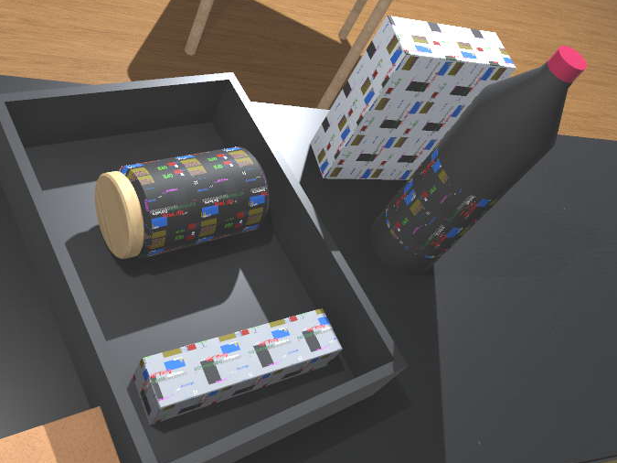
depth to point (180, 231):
63.2 centimetres.
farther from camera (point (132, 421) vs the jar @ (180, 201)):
The jar @ (180, 201).
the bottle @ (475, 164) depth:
66.0 centimetres.
